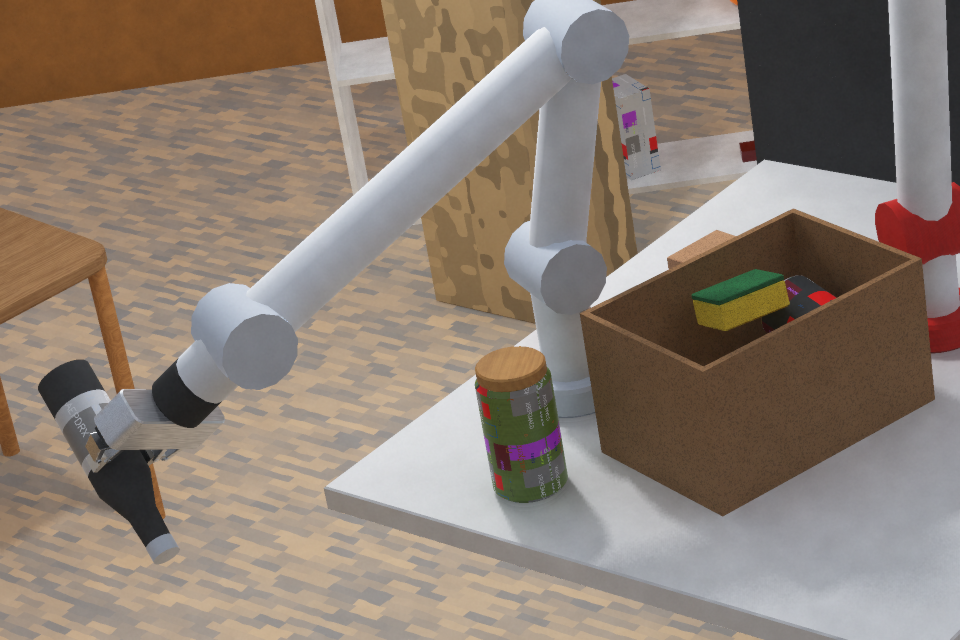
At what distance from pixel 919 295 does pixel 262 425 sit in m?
1.77

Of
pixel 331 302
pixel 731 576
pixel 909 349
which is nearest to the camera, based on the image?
pixel 731 576

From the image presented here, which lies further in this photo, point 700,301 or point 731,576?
point 700,301

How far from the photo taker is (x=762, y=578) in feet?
9.05

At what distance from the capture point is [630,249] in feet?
15.65

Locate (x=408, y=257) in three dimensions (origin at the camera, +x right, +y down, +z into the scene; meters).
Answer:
(-0.126, -0.110, 4.974)

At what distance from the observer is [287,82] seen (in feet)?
18.99

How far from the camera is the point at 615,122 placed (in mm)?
4670

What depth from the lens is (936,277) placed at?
3.07 meters

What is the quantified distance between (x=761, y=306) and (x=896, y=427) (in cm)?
19.2

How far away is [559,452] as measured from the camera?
2944mm

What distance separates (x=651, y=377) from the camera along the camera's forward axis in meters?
2.88

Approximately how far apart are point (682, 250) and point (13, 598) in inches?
54.97

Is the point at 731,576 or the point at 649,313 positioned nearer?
the point at 731,576

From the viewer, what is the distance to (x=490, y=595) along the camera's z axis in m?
3.97

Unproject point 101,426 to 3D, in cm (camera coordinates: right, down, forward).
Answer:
(-38.0, 10.7, 282.8)

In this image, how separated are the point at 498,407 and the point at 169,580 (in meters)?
1.36
